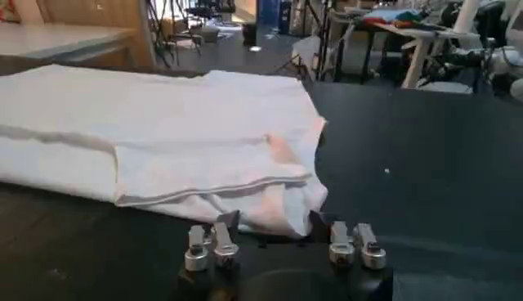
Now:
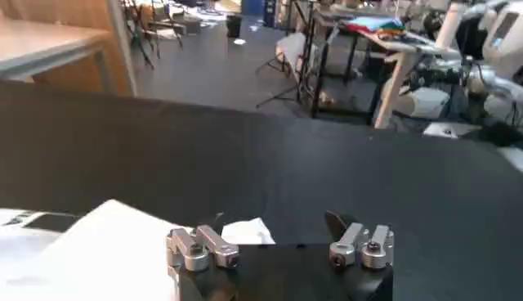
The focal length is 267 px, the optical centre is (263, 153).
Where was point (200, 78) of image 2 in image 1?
hidden
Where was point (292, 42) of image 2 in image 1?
[307, 43]
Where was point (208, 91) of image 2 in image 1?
hidden
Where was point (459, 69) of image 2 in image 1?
[481, 52]
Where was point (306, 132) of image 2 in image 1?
[325, 89]
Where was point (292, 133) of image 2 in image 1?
[311, 91]
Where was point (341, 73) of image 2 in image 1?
[358, 72]
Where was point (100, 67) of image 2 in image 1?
[127, 62]
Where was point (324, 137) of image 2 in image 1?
[343, 93]
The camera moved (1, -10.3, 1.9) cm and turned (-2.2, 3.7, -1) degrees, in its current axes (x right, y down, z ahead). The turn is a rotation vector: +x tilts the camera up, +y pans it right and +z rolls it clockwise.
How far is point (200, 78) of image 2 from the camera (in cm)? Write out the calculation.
Same point in image 1: hidden, so can't triangulate
Depth by eye ≈ 307.4 cm
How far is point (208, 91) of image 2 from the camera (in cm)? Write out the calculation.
Same point in image 1: hidden, so can't triangulate
Depth by eye ≈ 280.7 cm
